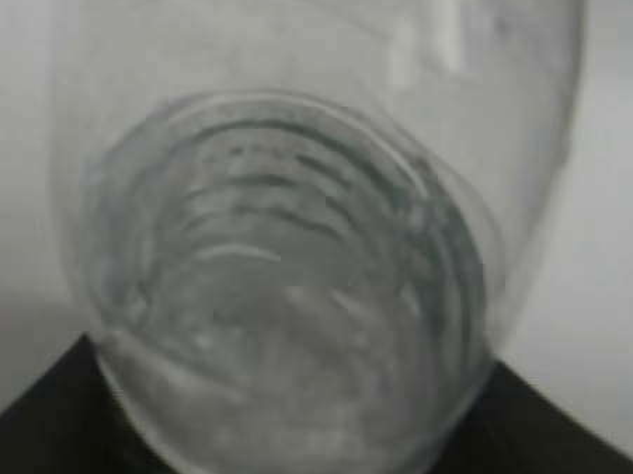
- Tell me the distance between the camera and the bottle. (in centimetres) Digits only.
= 20.3
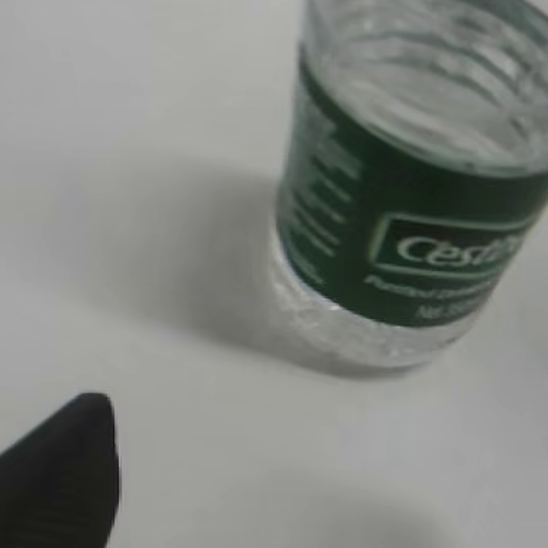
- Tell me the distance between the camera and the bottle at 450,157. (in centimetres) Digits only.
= 11.5
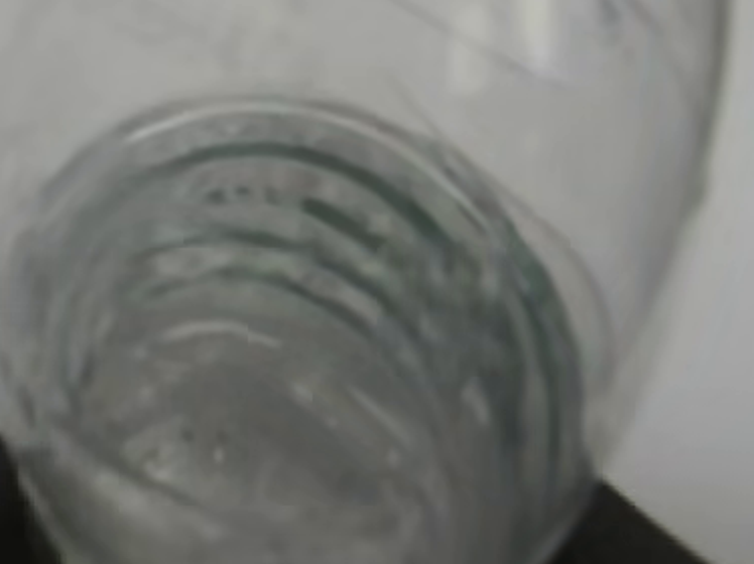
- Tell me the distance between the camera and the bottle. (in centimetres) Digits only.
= 19.8
